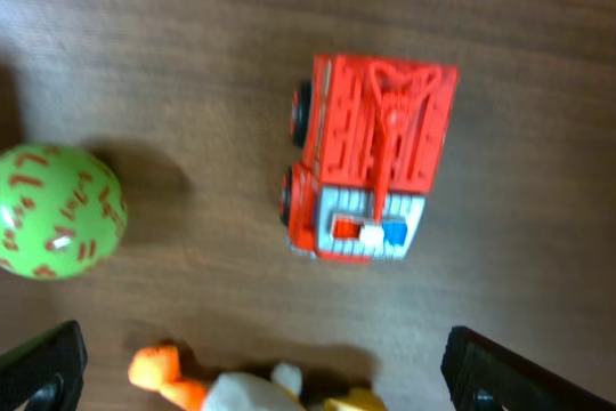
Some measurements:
From the jaws, how far left or right is the ball? Report lengths in cm.
Left 9.2 cm
The red fire truck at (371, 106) — depth? Report lengths in cm.
13.1 cm
Sideways and up-down adjustment to point the claw at the red fire truck? Report lengths in cm.
Right 3.5 cm and up 4.8 cm
Teleop check — nudging the hand 10 cm forward, would it still be short of the ball? (Y/N)
N
